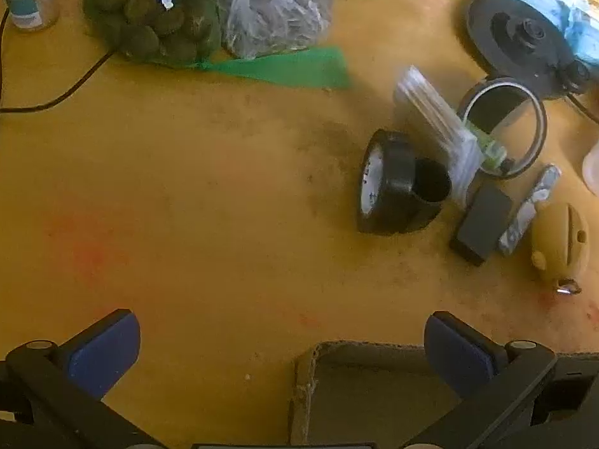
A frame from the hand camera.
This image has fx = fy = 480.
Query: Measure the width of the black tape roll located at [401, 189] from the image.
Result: 6.4 cm
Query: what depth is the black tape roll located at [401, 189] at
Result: 29.1 cm
